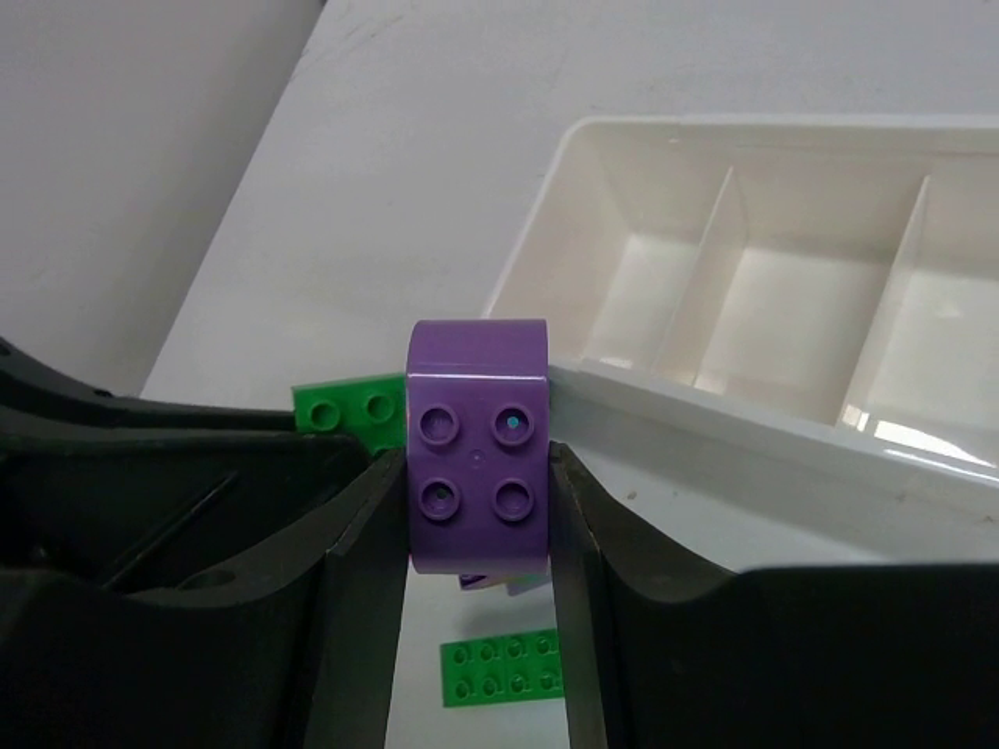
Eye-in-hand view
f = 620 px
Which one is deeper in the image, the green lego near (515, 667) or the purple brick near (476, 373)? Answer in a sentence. I'd go with the green lego.
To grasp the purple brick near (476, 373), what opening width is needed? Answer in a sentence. My estimate is 3.0 cm.
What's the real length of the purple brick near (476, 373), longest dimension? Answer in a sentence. That's around 5.7 cm.
